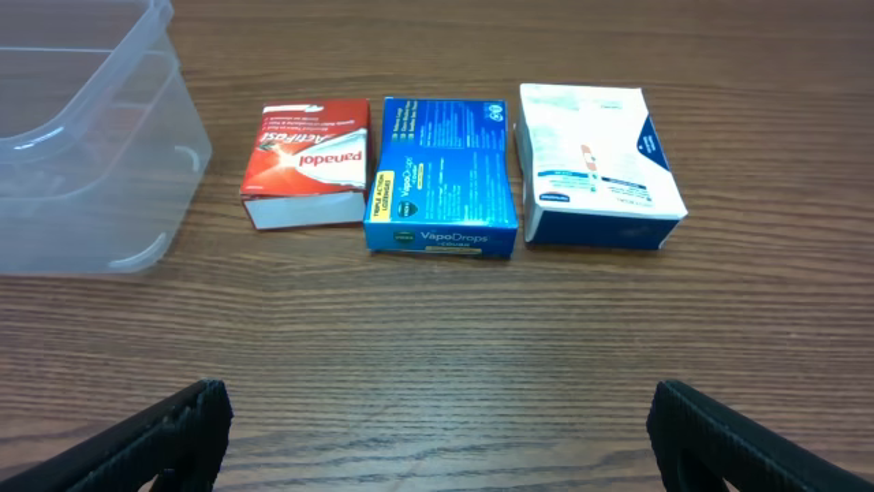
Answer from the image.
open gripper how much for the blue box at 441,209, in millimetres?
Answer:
74 millimetres
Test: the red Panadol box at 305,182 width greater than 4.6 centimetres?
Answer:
yes
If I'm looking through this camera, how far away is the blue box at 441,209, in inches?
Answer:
9.3 inches
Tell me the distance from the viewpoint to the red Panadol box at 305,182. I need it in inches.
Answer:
9.9 inches
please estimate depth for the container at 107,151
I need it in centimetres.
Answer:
19.8 centimetres
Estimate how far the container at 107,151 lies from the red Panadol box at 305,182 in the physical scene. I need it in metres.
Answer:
0.092 metres
